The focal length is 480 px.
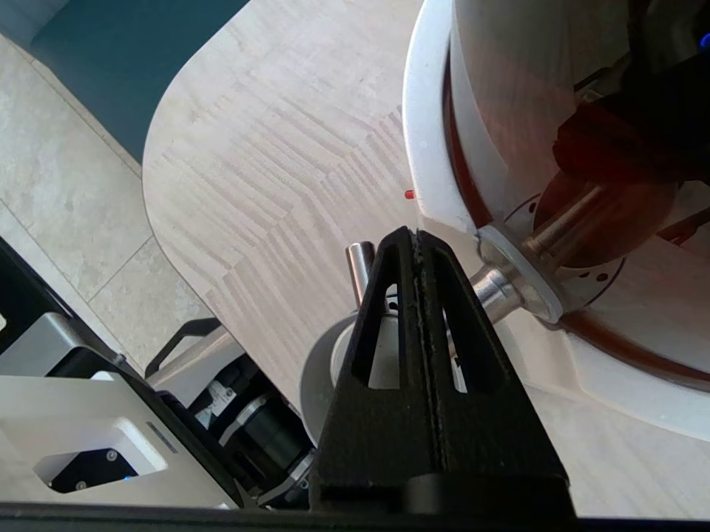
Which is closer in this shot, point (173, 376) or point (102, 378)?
point (102, 378)

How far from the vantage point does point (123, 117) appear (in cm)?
90.6

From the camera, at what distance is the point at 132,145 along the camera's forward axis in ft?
2.89

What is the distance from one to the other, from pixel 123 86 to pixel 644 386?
3.381ft

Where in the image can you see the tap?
(359, 267)

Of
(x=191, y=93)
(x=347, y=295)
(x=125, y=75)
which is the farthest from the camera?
(x=125, y=75)

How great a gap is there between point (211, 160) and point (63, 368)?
0.25m

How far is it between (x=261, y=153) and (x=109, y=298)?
3.839 feet

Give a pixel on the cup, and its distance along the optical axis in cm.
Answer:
[315, 374], 31.5 cm

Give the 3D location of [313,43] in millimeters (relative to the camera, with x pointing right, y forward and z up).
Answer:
(-39, 441, 207)

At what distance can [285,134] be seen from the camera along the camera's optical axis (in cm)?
42.8

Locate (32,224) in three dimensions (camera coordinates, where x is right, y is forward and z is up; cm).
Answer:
(-103.1, 151.8, 13.3)

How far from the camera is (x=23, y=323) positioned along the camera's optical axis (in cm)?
49.6

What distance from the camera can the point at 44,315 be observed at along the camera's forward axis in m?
0.49

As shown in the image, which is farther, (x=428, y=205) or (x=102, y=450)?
(x=102, y=450)

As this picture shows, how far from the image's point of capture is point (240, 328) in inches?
15.84

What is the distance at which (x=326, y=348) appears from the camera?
324 millimetres

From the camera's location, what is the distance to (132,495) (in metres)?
0.34

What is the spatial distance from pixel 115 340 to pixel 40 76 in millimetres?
982
